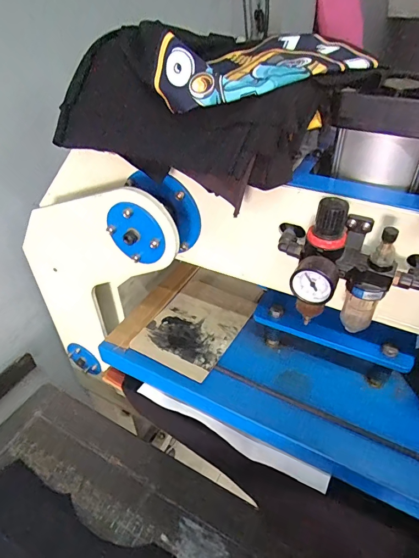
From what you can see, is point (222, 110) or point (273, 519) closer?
point (222, 110)

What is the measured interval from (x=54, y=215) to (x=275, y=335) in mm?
365

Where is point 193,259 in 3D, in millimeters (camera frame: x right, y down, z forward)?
(-21, -26, 508)

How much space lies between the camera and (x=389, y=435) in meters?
0.46

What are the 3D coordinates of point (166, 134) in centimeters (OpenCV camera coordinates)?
(-4.2, -14.4, 37.3)

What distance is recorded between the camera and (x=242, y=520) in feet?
1.74

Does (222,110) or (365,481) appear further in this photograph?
(365,481)

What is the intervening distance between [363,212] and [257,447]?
341 mm

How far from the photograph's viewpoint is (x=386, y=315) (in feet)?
1.37

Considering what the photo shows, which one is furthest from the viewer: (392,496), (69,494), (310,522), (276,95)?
(69,494)

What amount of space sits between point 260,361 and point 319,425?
0.12 m

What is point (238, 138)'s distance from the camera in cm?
35.3

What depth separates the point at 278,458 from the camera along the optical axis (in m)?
0.50

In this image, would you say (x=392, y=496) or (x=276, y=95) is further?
(x=392, y=496)

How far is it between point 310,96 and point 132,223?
0.760 feet

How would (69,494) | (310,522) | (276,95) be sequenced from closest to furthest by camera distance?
(276,95)
(310,522)
(69,494)

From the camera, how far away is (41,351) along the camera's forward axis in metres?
0.82

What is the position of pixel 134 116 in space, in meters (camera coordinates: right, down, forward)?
(-0.077, -0.168, 0.386)

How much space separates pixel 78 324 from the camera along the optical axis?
27.26 inches

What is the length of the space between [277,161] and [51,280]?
1.452ft

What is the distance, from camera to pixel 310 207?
15.10 inches

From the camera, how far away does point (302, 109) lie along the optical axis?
36.3 cm

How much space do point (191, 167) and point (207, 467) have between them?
459mm
